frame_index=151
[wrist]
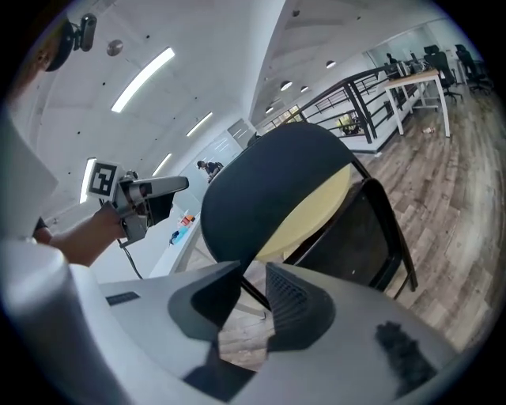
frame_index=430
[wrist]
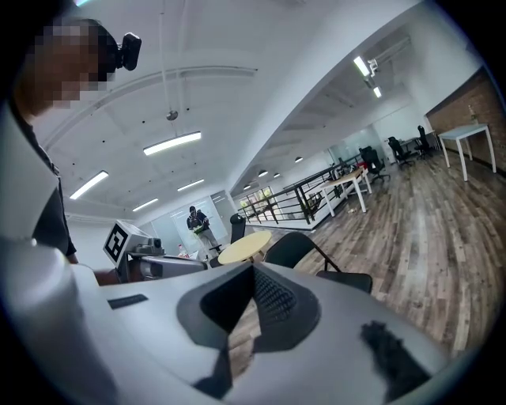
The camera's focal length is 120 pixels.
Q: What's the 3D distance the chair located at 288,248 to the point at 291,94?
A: Around 217 cm.
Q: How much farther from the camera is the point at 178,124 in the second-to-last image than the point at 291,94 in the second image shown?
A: 214 cm.
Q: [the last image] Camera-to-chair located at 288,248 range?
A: Around 71 cm.
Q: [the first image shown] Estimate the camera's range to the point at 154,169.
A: Around 445 cm.
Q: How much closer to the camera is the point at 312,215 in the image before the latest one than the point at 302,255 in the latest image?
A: 48 cm.
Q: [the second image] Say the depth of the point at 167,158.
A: Around 342 cm.
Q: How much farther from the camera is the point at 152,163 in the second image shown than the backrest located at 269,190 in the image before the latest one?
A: 292 cm.
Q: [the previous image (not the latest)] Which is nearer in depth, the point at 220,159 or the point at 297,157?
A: The point at 297,157.
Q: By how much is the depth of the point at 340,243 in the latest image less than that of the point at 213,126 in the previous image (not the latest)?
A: 288 cm.
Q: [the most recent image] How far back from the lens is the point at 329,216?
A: Around 257 cm.
